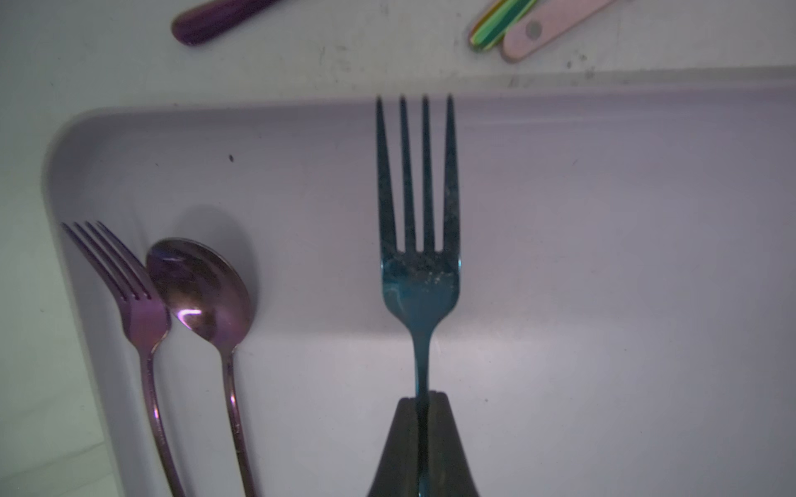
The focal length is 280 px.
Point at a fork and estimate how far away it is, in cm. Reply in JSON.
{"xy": [418, 275], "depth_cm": 8.5}
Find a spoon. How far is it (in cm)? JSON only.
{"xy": [200, 287], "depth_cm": 11.8}
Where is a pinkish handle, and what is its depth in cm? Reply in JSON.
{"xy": [195, 21], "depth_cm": 11.1}
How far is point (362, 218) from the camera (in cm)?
12.3
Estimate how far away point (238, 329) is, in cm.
12.7
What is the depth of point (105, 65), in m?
0.116
